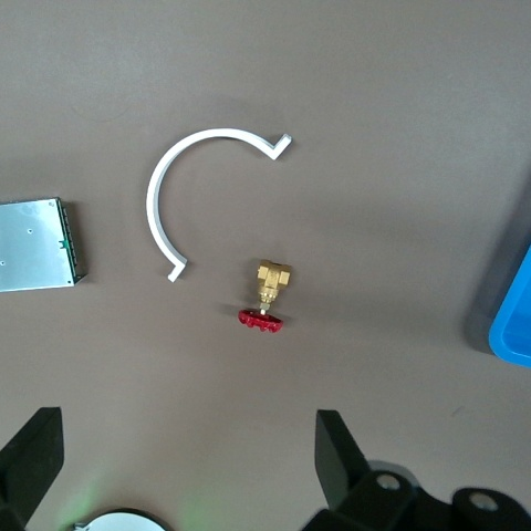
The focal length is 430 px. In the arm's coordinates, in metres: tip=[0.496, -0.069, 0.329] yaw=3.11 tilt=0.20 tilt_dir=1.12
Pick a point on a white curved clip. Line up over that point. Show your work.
White curved clip: at (270, 149)
Spot straight below the gripper: (231, 245)
Gap right in the picture ≈ 0.042 m
Gap up in the picture ≈ 0.104 m
Picture right, in the arm's axes = (cos(yaw), sin(yaw)) = (cos(3.11), sin(3.11)) = (-1.000, 0.032)
Picture up, in the arm's axes = (-sin(yaw), cos(yaw)) = (-0.032, -1.000)
Move = gap right * picture right + gap up * picture up = 0.042 * (-1.000, 0.032) + 0.104 * (-0.032, -1.000) = (-0.045, -0.103) m
Target = tip + move = (0.496, -0.069) + (-0.045, -0.103) = (0.451, -0.172) m
Length of the move = sqrt((-0.045)^2 + (-0.103)^2) = 0.112 m
Lined up before moving (within 0.02 m)? 0.112 >= 0.02, so no
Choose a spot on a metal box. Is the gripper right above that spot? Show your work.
Metal box: at (14, 246)
Spot straight below the gripper: (231, 245)
Gap right in the picture ≈ -0.236 m
Gap up in the picture ≈ 0.008 m
Picture right, in the arm's axes = (cos(yaw), sin(yaw)) = (cos(3.11), sin(3.11)) = (-1.000, 0.032)
Picture up, in the arm's axes = (-sin(yaw), cos(yaw)) = (-0.032, -1.000)
Move = gap right * picture right + gap up * picture up = -0.236 * (-1.000, 0.032) + 0.008 * (-0.032, -1.000) = (0.236, -0.016) m
Target = tip + move = (0.496, -0.069) + (0.236, -0.016) = (0.732, -0.085) m
Length of the move = sqrt(0.236^2 + (-0.016)^2) = 0.237 m
Lined up (within 0.02 m)? 0.237 >= 0.02, so no
